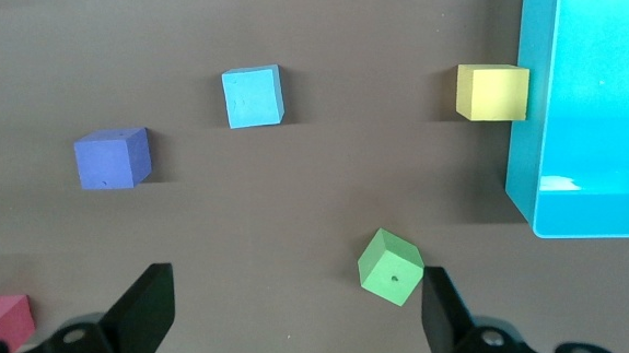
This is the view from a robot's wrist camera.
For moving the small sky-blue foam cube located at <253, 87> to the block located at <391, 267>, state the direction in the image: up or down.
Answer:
down
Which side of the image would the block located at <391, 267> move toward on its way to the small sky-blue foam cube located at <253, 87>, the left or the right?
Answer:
left
